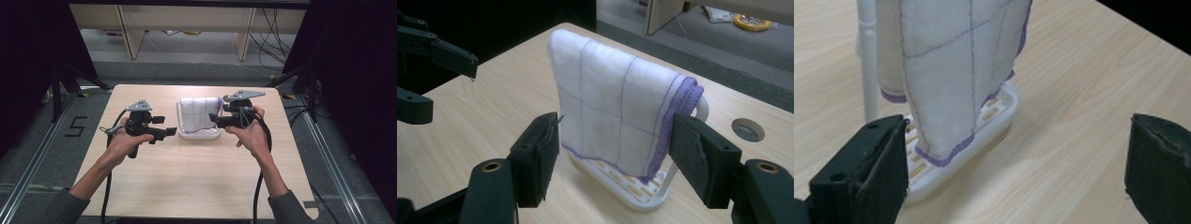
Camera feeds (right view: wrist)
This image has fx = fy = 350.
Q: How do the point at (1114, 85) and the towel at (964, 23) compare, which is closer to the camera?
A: the towel at (964, 23)
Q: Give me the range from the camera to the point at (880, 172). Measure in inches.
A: approximately 3.0 in
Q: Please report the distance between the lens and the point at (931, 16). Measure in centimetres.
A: approximately 15.6 cm
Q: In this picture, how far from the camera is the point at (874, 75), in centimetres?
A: approximately 17.1 cm
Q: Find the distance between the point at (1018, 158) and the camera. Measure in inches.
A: approximately 12.6 in
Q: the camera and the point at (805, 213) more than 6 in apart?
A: no
